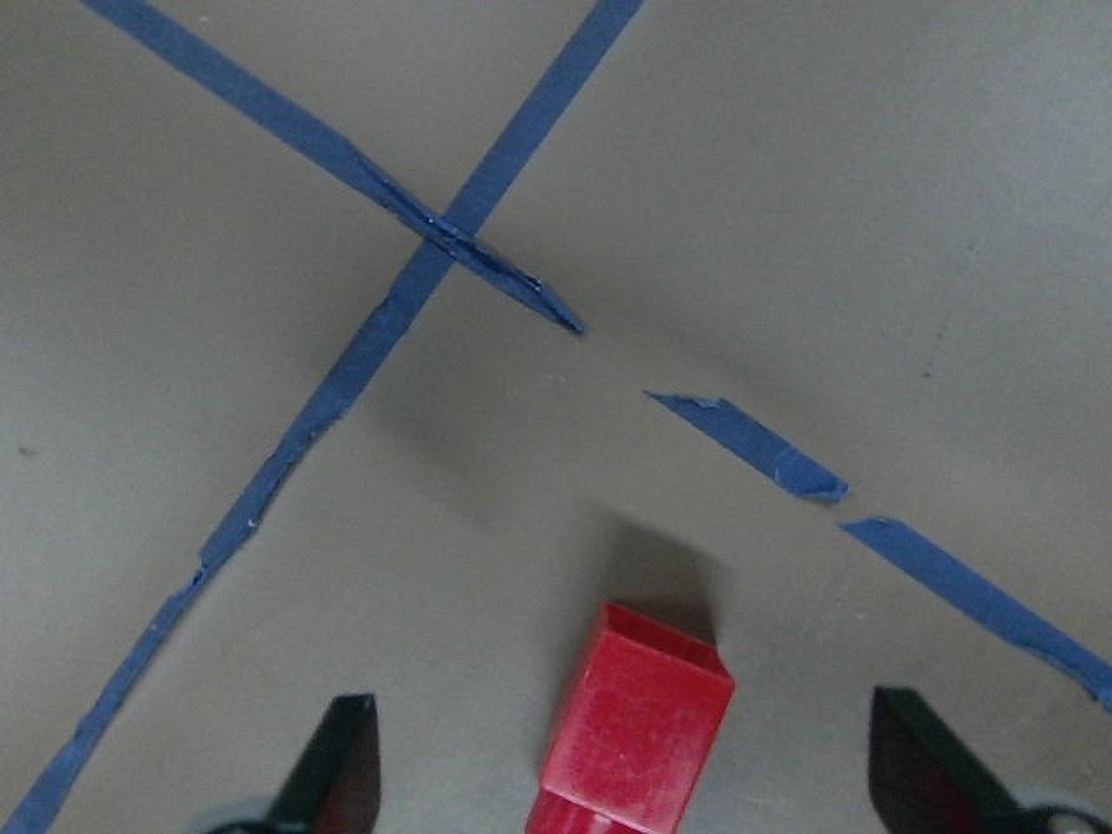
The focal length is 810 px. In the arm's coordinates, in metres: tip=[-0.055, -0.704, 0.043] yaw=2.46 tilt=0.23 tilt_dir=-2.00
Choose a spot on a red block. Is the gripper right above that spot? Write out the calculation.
Red block: at (650, 694)
Going straight down, the gripper lands at: (618, 693)
Error right in the image ≈ 0.007 m
Error up in the image ≈ -0.001 m
Image right, in the arm's axes = (cos(yaw), sin(yaw)) = (cos(2.46), sin(2.46)) = (-0.777, 0.630)
Image up, in the arm's axes = (-sin(yaw), cos(yaw)) = (-0.630, -0.777)
Move = error right × image right + error up × image up = 0.007 × (-0.777, 0.630) + (-0.001) × (-0.630, -0.777) = (-0.005, 0.005) m
Goal = tip + move = (-0.055, -0.704) + (-0.005, 0.005) = (-0.060, -0.699) m
Length of the move = √((-0.005)² + 0.005²) = 0.007 m
Lined up (within 0.02 m)? 0.007 < 0.02, so yes
